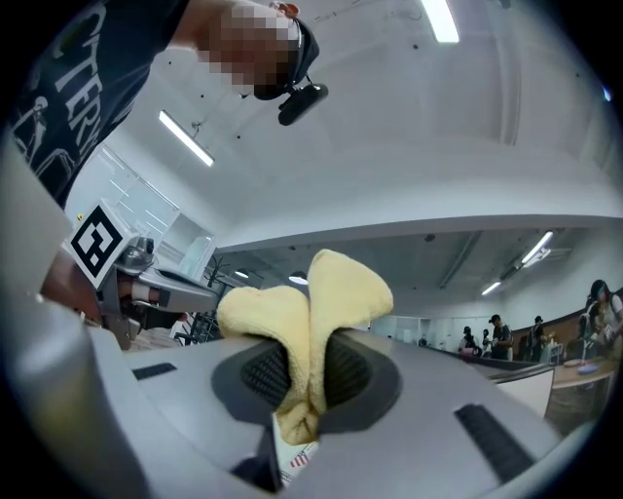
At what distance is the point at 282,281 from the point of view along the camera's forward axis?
528.5 cm

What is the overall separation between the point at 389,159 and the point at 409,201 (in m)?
0.882

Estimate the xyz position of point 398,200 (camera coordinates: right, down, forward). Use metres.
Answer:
(0.942, -0.541, 1.441)

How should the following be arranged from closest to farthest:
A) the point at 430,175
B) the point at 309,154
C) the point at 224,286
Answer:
the point at 430,175 → the point at 309,154 → the point at 224,286

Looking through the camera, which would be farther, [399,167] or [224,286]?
[224,286]

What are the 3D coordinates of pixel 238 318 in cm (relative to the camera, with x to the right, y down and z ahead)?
(-4.8, 4.4, 8.3)

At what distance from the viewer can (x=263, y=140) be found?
222.5 centimetres

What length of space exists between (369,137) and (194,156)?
123.44 inches

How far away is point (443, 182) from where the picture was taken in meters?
1.273

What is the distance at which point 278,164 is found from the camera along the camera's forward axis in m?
2.587

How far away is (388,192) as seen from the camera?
154.1cm

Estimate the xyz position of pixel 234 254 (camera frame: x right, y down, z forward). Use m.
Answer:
(-2.505, 0.171, 4.361)

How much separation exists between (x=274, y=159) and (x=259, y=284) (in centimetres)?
426.2

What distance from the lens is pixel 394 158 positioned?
174.8 centimetres

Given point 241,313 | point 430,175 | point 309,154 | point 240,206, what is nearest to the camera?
point 241,313

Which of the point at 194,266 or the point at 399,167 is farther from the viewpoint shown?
the point at 194,266

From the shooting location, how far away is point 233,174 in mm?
2778

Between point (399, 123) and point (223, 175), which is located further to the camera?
point (223, 175)

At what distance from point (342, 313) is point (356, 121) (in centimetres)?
268.0

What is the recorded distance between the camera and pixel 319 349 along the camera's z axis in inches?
3.44

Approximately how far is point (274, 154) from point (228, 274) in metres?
4.418

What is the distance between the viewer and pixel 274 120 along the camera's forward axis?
6.309 feet

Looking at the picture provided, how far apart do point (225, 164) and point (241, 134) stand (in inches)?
29.35
